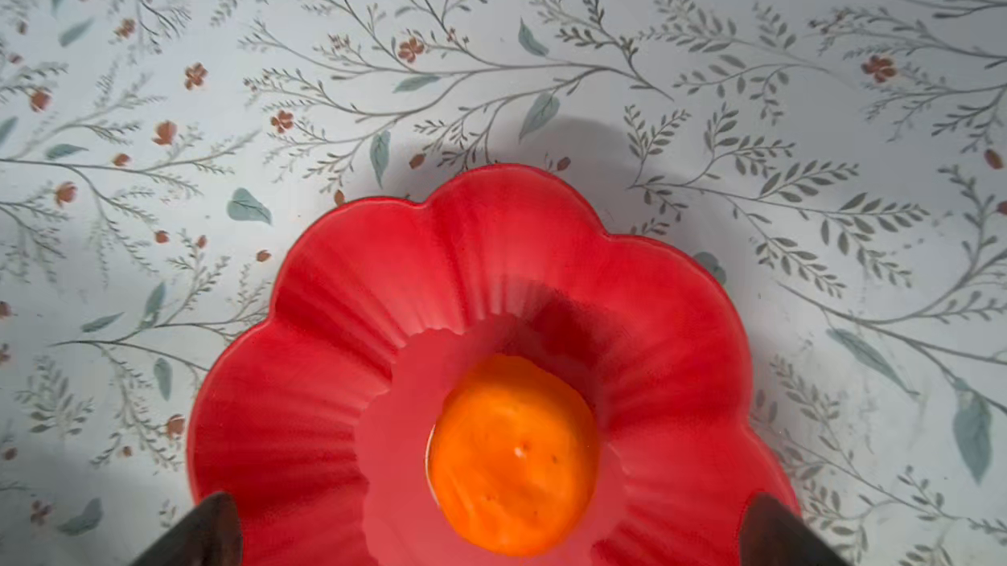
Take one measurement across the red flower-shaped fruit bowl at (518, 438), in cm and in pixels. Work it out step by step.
Real span ≈ 24.1 cm
Opposite edges: (189, 438), (756, 438)
Apparent span = 756 - 189 = 567 px
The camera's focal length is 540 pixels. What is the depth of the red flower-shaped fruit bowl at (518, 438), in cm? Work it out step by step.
Distance = focal length * real span / apparent span = 540 * 24.1 / 567 = 23.0 cm
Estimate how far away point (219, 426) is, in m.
0.248
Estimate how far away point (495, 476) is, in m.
0.202
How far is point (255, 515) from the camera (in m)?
0.247
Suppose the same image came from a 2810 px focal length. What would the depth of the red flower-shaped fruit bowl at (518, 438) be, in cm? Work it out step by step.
Distance = focal length * real span / apparent span = 2810 * 24.1 / 567 = 119.4 cm
